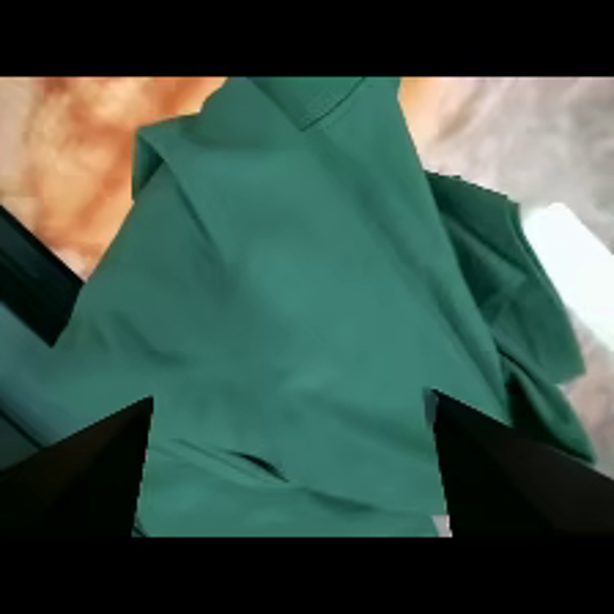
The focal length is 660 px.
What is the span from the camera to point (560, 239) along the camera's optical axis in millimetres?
318

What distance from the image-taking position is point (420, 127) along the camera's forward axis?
311 mm

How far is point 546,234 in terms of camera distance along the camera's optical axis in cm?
31.7

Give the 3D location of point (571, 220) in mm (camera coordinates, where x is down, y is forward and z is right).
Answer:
(-47, 316, 137)

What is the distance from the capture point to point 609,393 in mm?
331

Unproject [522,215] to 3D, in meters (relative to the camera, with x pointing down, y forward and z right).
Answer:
(-0.049, 0.316, 0.113)

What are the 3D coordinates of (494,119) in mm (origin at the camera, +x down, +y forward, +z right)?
(-93, 309, 98)

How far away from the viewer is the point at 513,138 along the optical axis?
31.0 cm

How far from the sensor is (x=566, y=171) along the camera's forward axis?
1.022ft

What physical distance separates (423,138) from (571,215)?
0.263 feet

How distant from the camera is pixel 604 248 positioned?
318 millimetres

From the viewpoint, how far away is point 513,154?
0.31 meters

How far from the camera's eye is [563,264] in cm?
32.0
